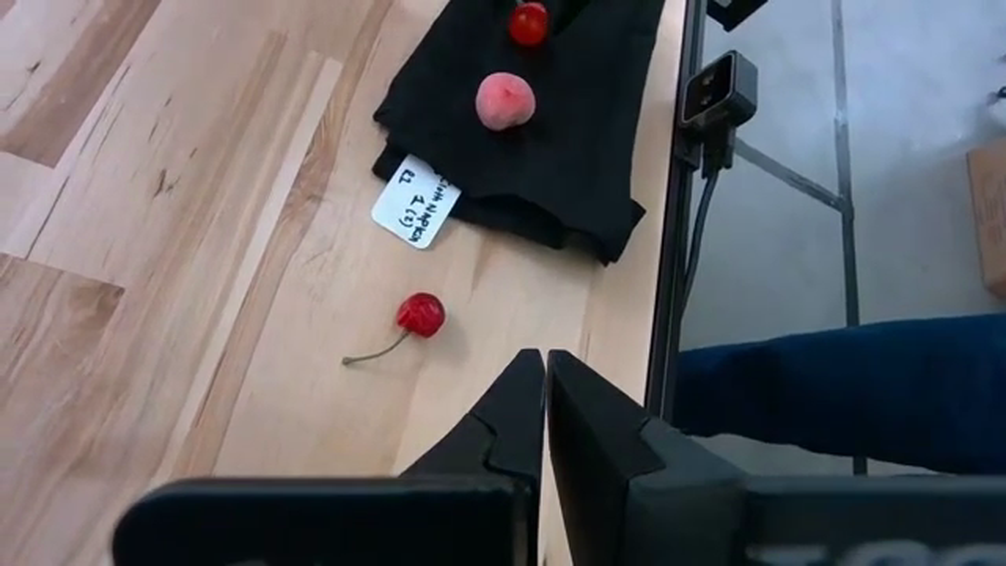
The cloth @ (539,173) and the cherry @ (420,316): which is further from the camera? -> As for the cloth @ (539,173) and the cherry @ (420,316), the farther away is the cloth.
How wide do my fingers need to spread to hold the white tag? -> In reality, the white tag is 3.6 cm wide.
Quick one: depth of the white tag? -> The distance between the camera and the white tag comes out to 28.1 cm.
